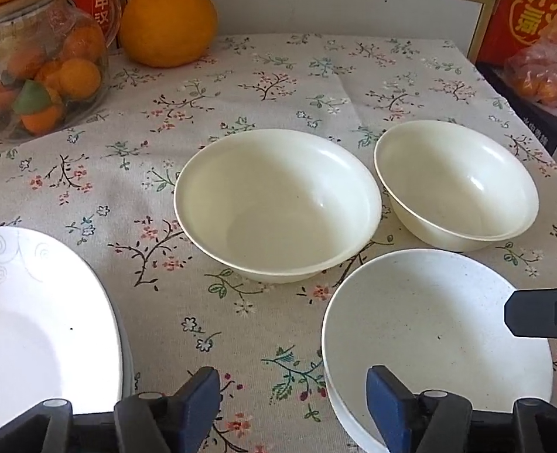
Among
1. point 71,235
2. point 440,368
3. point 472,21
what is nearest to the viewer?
point 440,368

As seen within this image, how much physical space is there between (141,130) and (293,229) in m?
0.160

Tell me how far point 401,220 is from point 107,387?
19.7 cm

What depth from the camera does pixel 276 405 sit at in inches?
7.87

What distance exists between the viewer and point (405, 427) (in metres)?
0.088

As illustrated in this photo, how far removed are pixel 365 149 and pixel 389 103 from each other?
89 millimetres

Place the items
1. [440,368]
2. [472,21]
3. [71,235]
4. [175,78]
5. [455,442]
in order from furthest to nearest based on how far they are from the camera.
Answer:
[472,21] > [175,78] > [71,235] > [440,368] > [455,442]

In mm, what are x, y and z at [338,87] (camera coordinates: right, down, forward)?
(57, -135, 404)

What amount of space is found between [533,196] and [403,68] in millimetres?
259

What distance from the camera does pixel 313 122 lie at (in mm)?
364

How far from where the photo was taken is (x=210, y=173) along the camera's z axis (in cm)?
26.5

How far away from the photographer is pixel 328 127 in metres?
0.361

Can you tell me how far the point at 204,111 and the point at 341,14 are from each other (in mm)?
257

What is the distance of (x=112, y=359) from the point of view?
163mm

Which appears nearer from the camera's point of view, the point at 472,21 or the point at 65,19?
the point at 65,19

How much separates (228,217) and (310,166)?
62mm

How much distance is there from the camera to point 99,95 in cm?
36.0

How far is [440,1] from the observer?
1.635 feet

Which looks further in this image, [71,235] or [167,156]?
[167,156]

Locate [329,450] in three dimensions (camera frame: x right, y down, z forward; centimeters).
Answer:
(2.4, 10.5, 18.5)

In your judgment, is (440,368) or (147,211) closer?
(440,368)

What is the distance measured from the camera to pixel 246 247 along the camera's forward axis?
0.265 metres

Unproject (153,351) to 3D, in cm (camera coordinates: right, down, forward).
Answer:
(-6.6, 6.5, 21.6)
